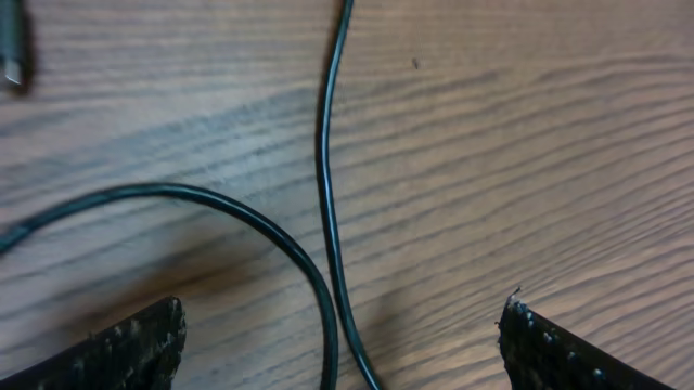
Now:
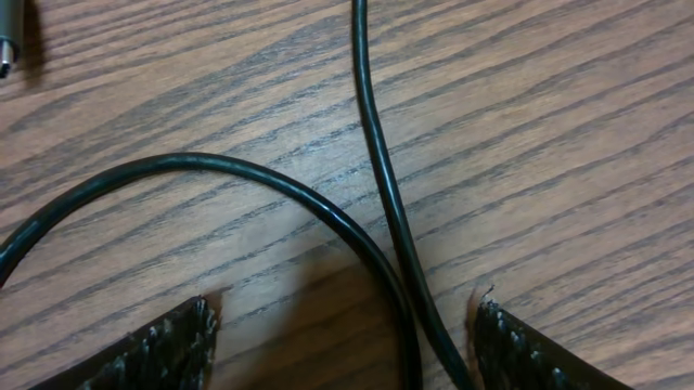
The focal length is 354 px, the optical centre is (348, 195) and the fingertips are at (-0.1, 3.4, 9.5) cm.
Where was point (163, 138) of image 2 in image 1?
[151, 165]
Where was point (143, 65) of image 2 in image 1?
[137, 97]
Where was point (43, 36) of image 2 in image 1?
[35, 48]
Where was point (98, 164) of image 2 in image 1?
[86, 180]
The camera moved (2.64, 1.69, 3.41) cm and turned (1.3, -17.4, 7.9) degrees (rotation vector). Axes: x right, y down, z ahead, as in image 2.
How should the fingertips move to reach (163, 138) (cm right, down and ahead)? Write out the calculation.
Same point in image 1: (151, 165)
Lens distortion: small
Without the rotation = (151, 165) rotated by (-1.3, 17.4, -7.9) degrees = (273, 193)
Parallax in x = 273 − 163 = 110 px
Pixels from centre = 273 − 348 = -75 px
Depth = (focal length × move right − pixels from centre × move ahead) ÷ parallax = (354 × 2.64 − (-75) × 3.41) ÷ 110 = (934.56 − (-255.75)) ÷ 110 = 1190.31 ÷ 110 = 10.8 cm
Right of the camera = (x − centre x) × depth ÷ focal length = (163 − 348) × 10.8 ÷ 354 = -5.6 cm
Down from the camera = (y − centre y) × depth ÷ focal length = (138 − 195) × 10.8 ÷ 354 = -1.7 cm
Offset = (right, down, depth) − fingertips = (-5.6, -1.7, 10.8) − (-0.1, 3.4, 9.5) = (-5.5, -5.1, 1.3) cm
Is that point where the fingertips would close? no
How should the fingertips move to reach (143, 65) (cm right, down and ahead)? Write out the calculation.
Same point in image 1: (137, 97)
Lens distortion: small
Without the rotation = (137, 97) rotated by (-1.3, 17.4, -7.9) degrees = (255, 136)
Parallax in x = 255 − 143 = 112 px
Pixels from centre = 255 − 348 = -93 px
Depth = (focal length × move right − pixels from centre × move ahead) ÷ parallax = (354 × 2.64 − (-93) × 3.41) ÷ 112 = (934.56 − (-317.13)) ÷ 112 = 1251.69 ÷ 112 = 11.2 cm
Right of the camera = (x − centre x) × depth ÷ focal length = (143 − 348) × 11.2 ÷ 354 = -6.5 cm
Down from the camera = (y − centre y) × depth ÷ focal length = (65 − 195) × 11.2 ÷ 354 = -4.1 cm
Offset = (right, down, depth) − fingertips = (-6.5, -4.1, 11.2) − (-0.1, 3.4, 9.5) = (-6.4, -7.5, 1.7) cm
Is that point where the fingertips would close? no
